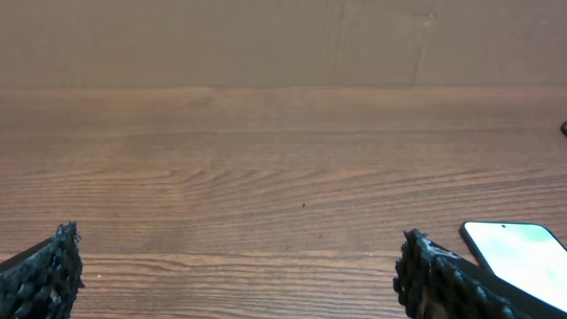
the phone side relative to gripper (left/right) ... right
